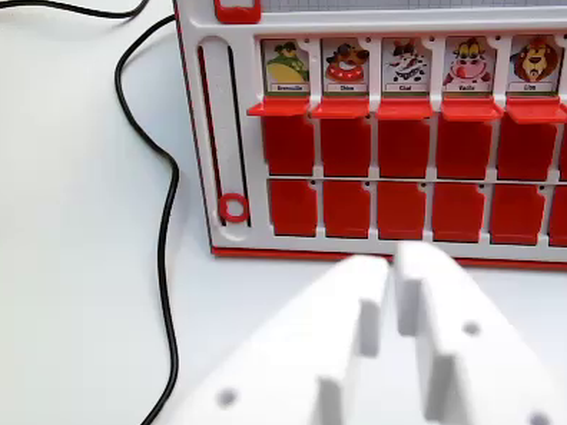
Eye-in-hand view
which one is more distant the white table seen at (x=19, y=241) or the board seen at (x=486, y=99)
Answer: The white table.
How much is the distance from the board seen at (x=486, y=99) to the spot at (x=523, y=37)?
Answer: 3.3 cm.
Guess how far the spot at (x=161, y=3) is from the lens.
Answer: 42.2 cm.
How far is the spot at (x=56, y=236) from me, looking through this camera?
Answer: 34.1 cm.
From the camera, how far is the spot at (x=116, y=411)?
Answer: 27.9 cm.
